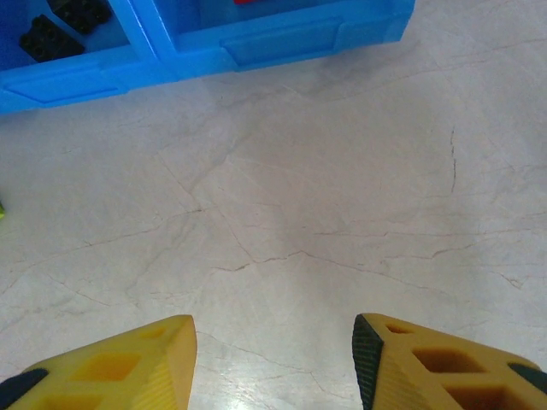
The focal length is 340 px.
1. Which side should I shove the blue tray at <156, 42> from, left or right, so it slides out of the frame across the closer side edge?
Right.
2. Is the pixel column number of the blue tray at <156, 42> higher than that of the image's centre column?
No.
